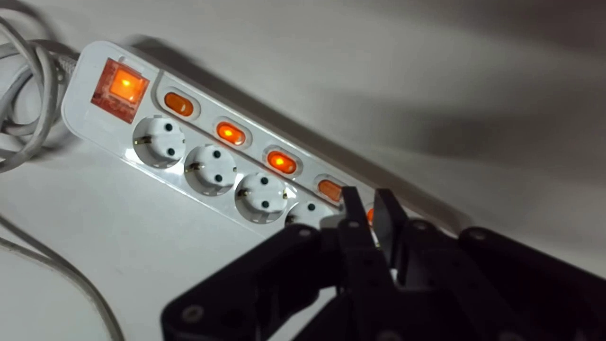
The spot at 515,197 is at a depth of 11.1 inches.
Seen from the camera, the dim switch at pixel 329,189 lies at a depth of 10.0 inches.
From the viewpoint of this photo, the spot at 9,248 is 12.0 inches away.
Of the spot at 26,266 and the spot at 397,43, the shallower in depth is the spot at 397,43.
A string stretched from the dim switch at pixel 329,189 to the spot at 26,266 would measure 11.5 inches.
